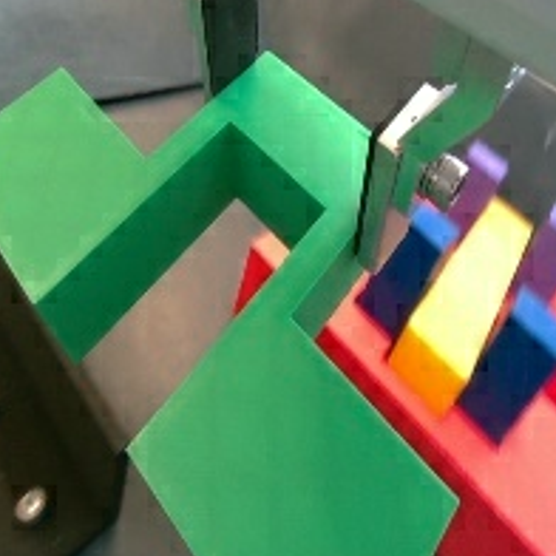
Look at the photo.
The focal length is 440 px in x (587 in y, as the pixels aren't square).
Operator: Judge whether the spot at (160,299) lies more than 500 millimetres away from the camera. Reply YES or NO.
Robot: NO.
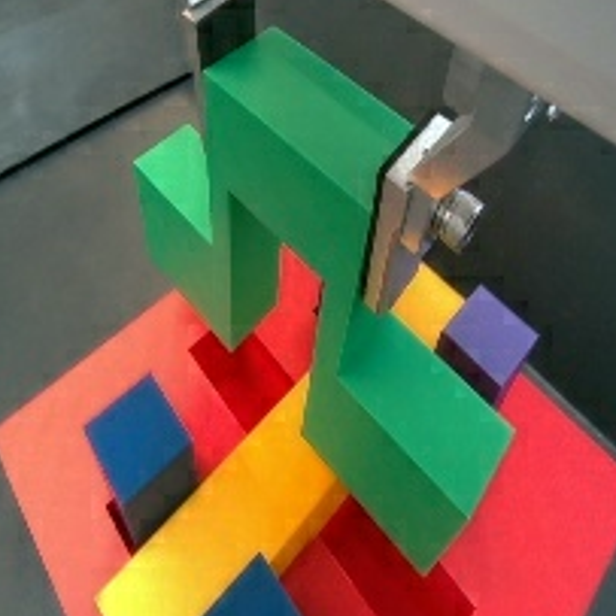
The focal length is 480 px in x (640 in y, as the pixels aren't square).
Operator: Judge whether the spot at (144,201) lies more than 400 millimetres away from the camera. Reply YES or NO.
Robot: NO.
